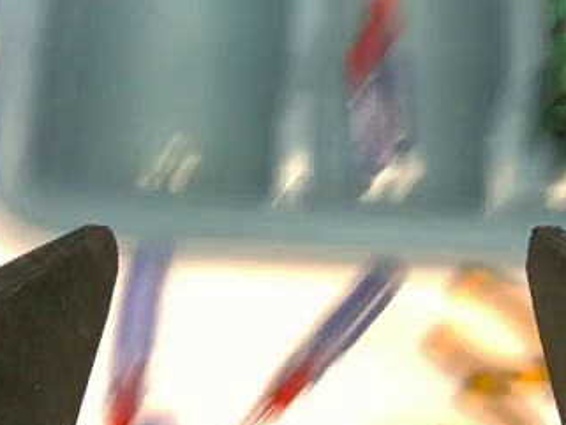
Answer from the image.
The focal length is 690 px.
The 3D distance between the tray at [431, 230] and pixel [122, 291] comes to 0.168 meters.
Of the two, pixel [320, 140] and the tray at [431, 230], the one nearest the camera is the tray at [431, 230].
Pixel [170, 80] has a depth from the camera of 0.378 meters.
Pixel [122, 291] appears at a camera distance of 0.378 meters.
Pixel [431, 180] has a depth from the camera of 0.398 meters.
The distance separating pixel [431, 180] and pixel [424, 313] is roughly 0.078 meters.
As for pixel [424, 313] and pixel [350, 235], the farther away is pixel [424, 313].
